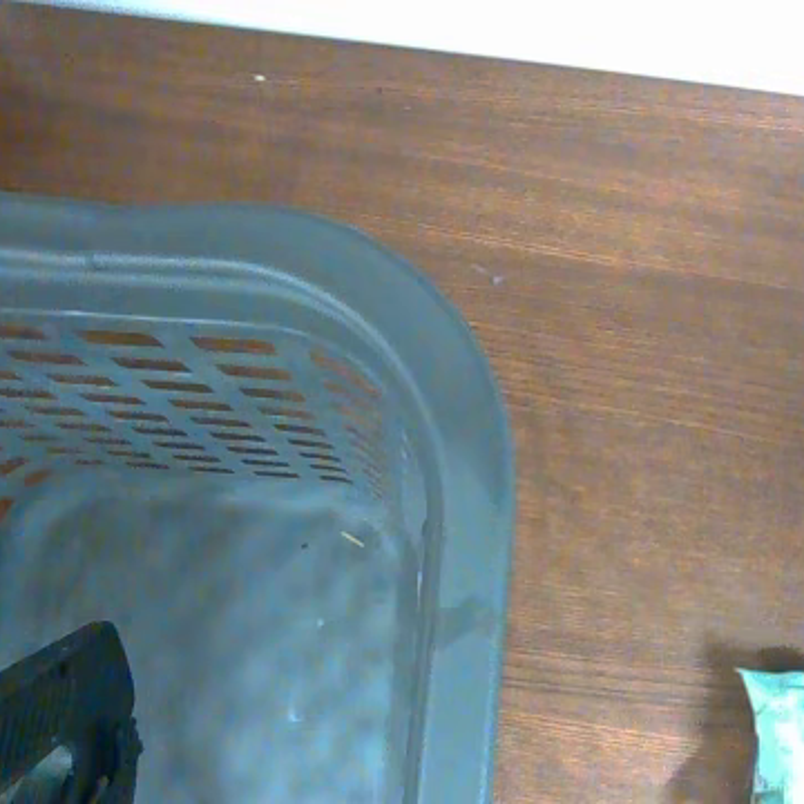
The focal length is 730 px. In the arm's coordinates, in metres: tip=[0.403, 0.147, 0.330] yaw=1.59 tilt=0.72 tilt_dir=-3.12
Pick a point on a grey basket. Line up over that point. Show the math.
Grey basket: at (139, 414)
Where the gripper would land: (488, 638)
Gap right in the image ≈ -0.149 m
Gap up in the image ≈ 0.084 m
Image right, in the arm's axes = (cos(yaw), sin(yaw)) = (cos(1.59), sin(1.59)) = (-0.019, 1.000)
Image up, in the arm's axes = (-sin(yaw), cos(yaw)) = (-1.000, -0.019)
Move = gap right * image right + gap up * image up = -0.149 * (-0.019, 1.000) + 0.084 * (-1.000, -0.019) = (-0.081, -0.151) m
New position = tip + move = (0.403, 0.147) + (-0.081, -0.151) = (0.322, -0.004) m
Distance to move = sqrt((-0.081)^2 + (-0.151)^2) = 0.171 m
Lined up before the move (within 0.02 m)? 0.171 >= 0.02, so no
